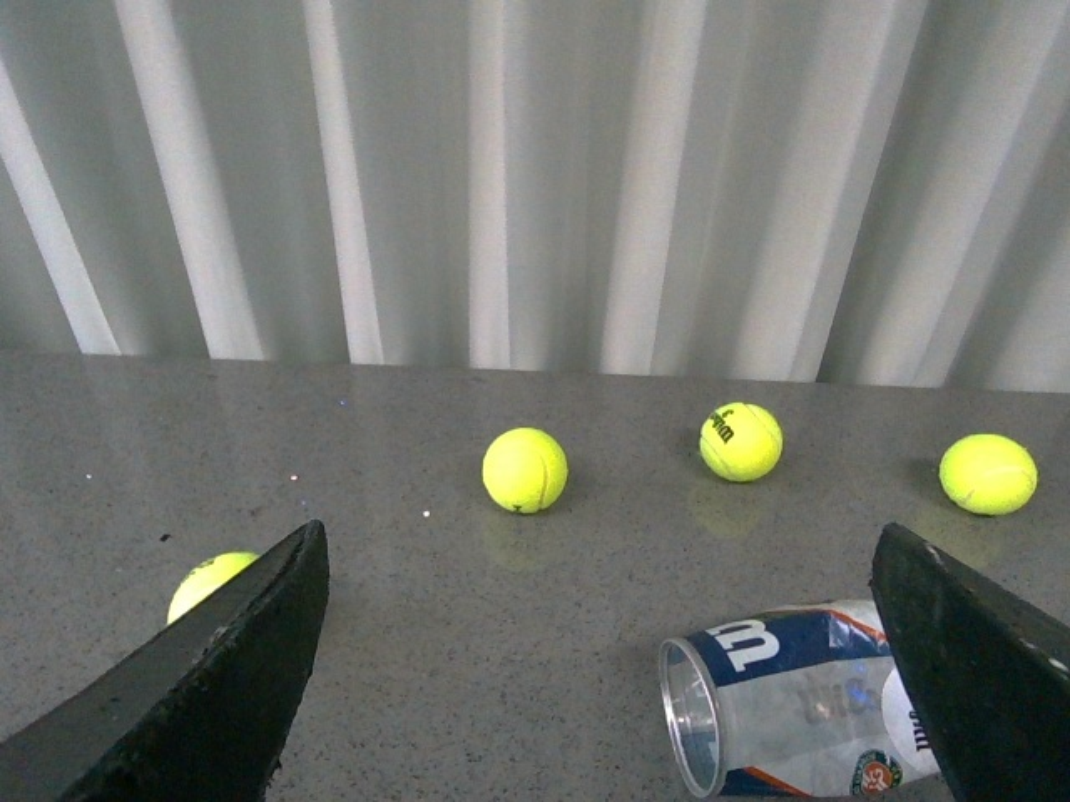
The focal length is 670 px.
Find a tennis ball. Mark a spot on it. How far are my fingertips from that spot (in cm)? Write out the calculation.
Where the fingertips would meet: at (592, 551), depth: about 10.2 cm
Tennis ball: at (987, 472), depth: about 53.7 cm
Forward = object depth - fingertip depth = 53.7 - 10.2 = 43.5 cm
Right of the fingertips: about 35.9 cm
Down from the fingertips: about 2.8 cm
Total distance = sqrt(forward^2 + right^2 + down^2) = sqrt(43.5^2 + 35.9^2 + 2.8^2) = 56.5 cm
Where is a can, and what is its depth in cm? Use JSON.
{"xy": [786, 700], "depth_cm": 30.3}
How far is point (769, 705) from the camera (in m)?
0.30
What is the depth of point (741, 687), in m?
0.31
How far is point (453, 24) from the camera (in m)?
0.58
